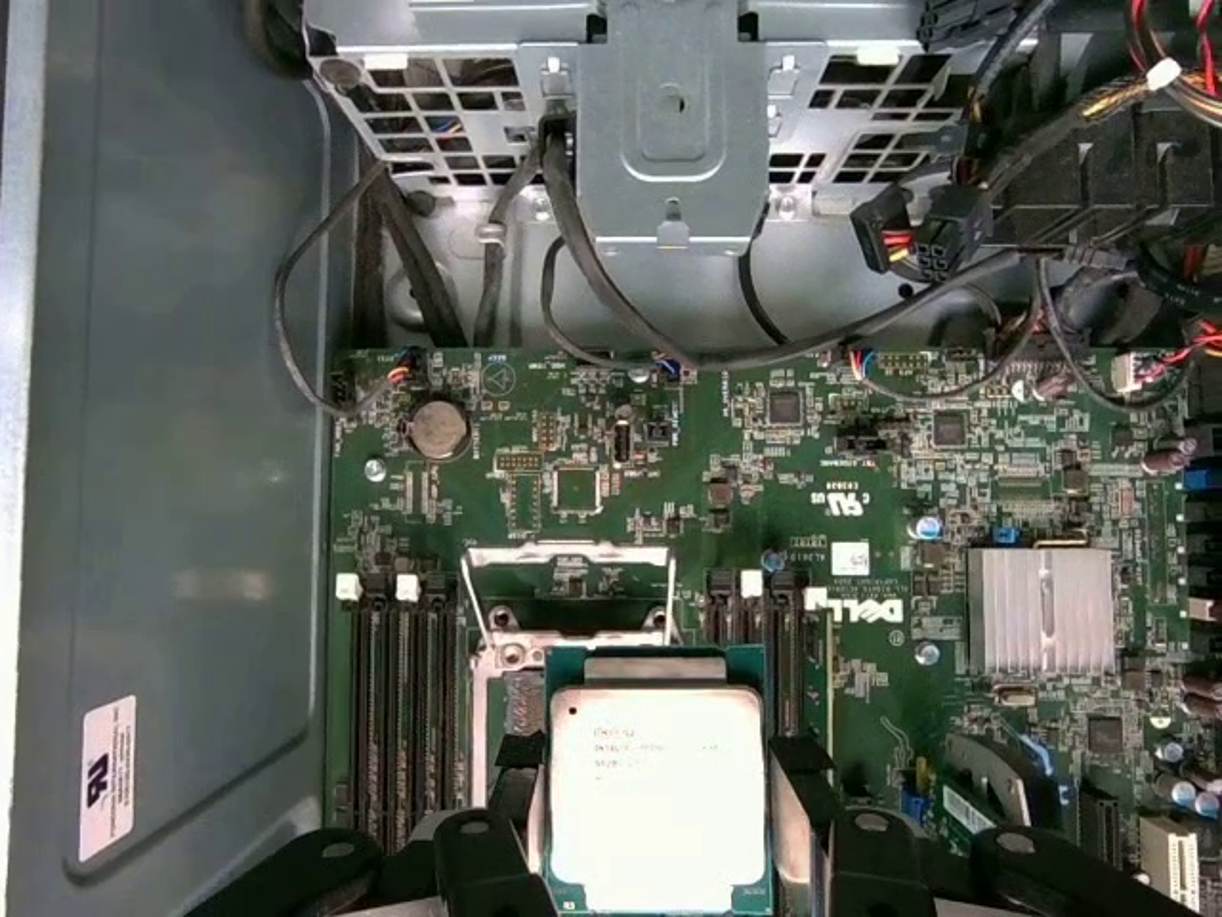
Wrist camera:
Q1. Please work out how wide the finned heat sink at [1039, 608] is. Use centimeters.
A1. Close to 4.6 cm.

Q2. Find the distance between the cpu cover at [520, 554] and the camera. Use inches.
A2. It's about 10.6 in away.

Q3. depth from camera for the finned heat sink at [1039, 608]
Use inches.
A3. It's 9.9 in away.

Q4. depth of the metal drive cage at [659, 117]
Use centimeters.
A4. Its depth is about 19.1 cm.

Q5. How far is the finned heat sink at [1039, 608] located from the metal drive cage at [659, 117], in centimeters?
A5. approx 19.8 cm

